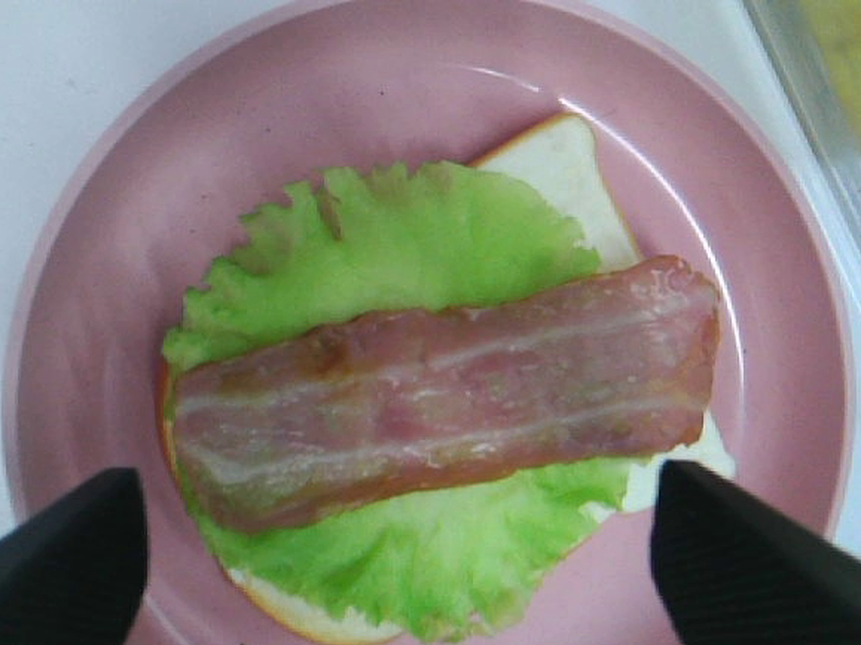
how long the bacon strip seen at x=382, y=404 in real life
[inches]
5 in
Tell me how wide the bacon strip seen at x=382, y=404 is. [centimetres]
4 cm
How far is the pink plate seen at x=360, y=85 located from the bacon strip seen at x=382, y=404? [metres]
0.08 m
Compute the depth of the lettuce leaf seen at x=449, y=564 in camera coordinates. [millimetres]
181 mm
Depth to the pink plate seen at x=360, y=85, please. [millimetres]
187 mm
